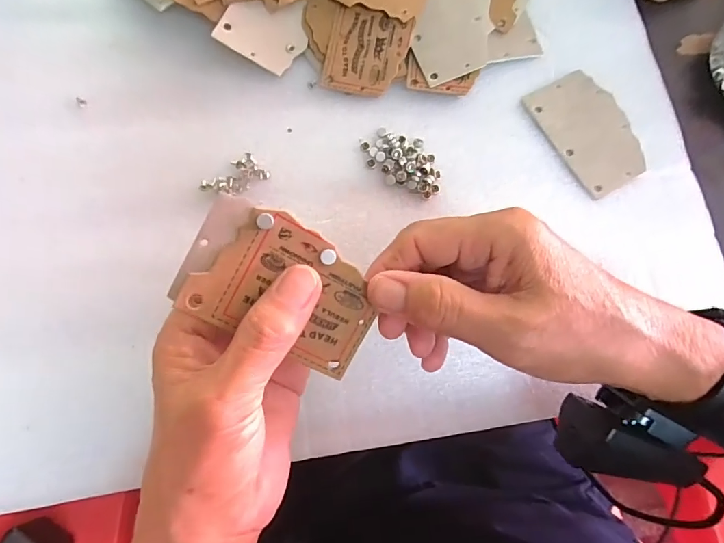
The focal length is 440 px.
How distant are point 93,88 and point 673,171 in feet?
1.30

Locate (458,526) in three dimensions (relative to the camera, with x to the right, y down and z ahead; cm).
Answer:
(6.5, 17.4, 29.9)

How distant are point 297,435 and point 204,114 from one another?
218 mm

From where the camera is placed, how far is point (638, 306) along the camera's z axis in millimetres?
175

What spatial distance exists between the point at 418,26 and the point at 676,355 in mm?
255

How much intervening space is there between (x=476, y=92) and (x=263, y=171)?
0.15 metres

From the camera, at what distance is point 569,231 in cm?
28.5

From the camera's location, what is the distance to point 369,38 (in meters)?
0.30

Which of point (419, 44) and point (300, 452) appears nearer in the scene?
point (300, 452)

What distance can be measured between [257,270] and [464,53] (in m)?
0.22

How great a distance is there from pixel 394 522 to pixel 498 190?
9.42 inches

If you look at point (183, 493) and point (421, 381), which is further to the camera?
point (421, 381)

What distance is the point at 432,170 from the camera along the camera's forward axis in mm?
287

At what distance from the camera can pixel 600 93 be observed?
0.995 ft

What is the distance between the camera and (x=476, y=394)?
260mm

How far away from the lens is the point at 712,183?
0.991ft

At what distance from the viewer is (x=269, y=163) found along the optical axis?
0.29 metres

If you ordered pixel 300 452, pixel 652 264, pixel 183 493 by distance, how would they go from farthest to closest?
pixel 652 264
pixel 300 452
pixel 183 493

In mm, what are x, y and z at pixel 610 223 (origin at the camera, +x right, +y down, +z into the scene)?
(162, -31, 286)

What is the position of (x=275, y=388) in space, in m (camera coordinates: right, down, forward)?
(-0.043, 0.058, 0.217)

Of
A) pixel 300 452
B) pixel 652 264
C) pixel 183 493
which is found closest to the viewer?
pixel 183 493

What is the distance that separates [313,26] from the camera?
303 mm

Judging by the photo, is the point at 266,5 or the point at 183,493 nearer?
the point at 183,493
